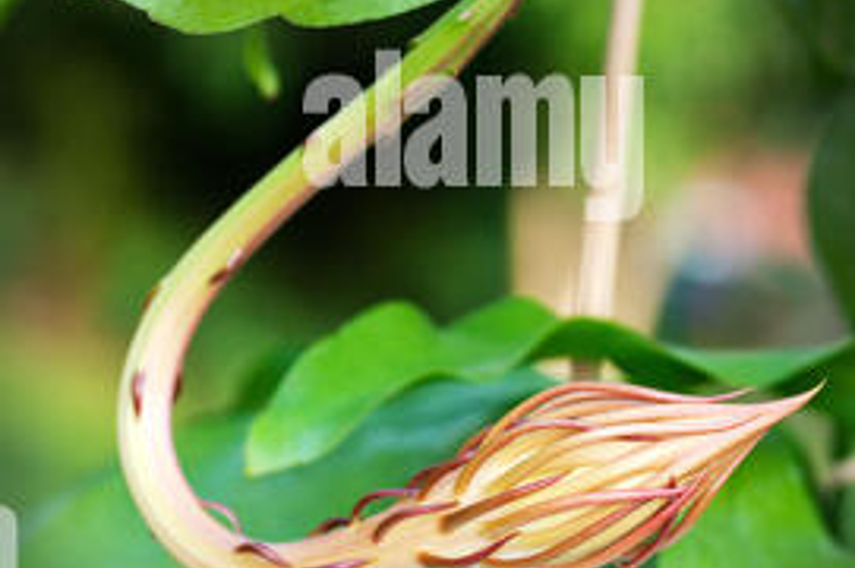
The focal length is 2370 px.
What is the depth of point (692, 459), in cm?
44.1
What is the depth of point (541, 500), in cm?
44.4
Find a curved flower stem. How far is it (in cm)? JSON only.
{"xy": [209, 279], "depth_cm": 46.6}
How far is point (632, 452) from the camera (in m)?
0.441
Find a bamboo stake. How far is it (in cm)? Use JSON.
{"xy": [594, 301], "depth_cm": 58.0}
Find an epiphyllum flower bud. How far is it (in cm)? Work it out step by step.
Location: (462, 503)
Edge pixels: (159, 288), (676, 534)
Span in pixels = sqrt((676 - 159)^2 + (534 - 288)^2) = 573 px
Real span ≈ 10.9 cm
Distance = focal length * real span / span in pixels = 2370 * 10.9 / 573 = 45.1 cm
